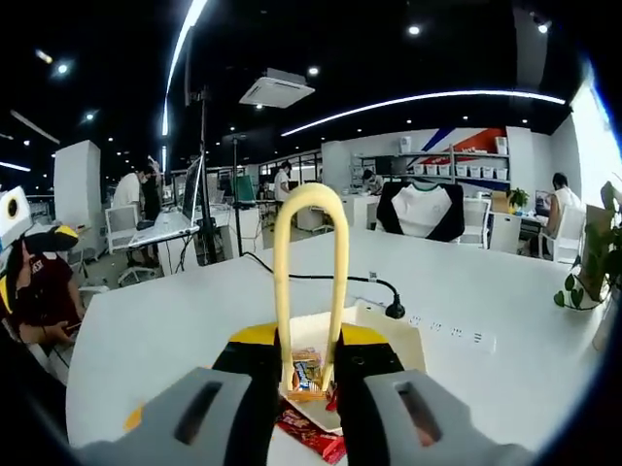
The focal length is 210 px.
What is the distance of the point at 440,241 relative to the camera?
0.777 m

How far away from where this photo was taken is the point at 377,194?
3.872 metres

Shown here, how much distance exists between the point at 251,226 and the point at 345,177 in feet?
14.136

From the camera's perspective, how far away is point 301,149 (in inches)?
239.81

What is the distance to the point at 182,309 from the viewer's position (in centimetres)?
35.0

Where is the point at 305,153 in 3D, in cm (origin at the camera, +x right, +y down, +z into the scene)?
(-7.7, -233.8, 585.9)

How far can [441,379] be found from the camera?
0.165 m

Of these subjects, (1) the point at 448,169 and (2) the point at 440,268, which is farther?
(1) the point at 448,169

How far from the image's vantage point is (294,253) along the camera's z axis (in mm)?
698

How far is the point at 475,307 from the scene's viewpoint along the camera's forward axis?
287mm

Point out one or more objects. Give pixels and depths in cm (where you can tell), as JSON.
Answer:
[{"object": "small wrapped snack", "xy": [307, 371]}, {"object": "red wrapper", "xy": [309, 440]}, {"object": "white tray", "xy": [403, 340], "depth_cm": 24.0}, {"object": "black cable", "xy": [321, 277]}, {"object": "worktop", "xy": [175, 320], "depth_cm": 30.8}]

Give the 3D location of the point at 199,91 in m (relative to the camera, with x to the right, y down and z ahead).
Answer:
(-0.468, -0.603, 0.635)

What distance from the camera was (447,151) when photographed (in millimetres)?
3703

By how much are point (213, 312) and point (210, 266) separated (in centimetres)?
27.5

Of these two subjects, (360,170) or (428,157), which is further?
(360,170)

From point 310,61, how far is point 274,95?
80.8cm

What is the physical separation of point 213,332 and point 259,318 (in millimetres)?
89

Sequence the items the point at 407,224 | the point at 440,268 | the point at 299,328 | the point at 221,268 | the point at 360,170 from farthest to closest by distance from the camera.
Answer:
the point at 360,170 → the point at 407,224 → the point at 221,268 → the point at 440,268 → the point at 299,328
